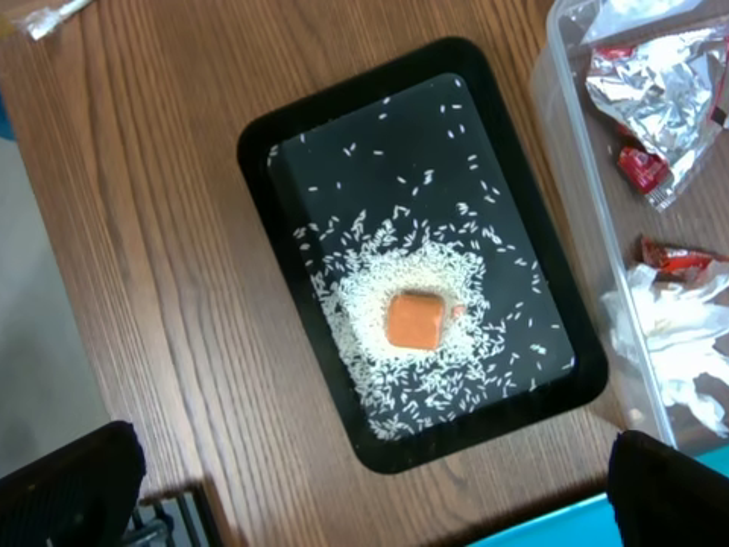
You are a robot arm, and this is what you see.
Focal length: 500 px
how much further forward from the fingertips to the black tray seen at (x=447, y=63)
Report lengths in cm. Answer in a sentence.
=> The axial distance from the jaws to the black tray seen at (x=447, y=63) is 33.1 centimetres.
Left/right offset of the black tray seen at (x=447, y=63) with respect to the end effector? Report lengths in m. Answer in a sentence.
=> Taken left-right from the claw, the black tray seen at (x=447, y=63) is located 0.053 metres to the right.
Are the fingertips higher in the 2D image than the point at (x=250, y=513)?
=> Yes.
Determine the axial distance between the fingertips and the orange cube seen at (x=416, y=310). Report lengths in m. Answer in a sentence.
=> Along where the gripper points, the separation between its tips and the orange cube seen at (x=416, y=310) is 0.237 metres.
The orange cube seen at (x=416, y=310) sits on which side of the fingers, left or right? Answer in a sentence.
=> The side of the gripper that the orange cube seen at (x=416, y=310) is on is the right.
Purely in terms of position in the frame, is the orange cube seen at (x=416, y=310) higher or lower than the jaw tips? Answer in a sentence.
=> The orange cube seen at (x=416, y=310) is higher in the frame.
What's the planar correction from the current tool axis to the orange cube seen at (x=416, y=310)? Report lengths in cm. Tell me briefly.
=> It's 2.9 centimetres to the right and 10.7 centimetres down.
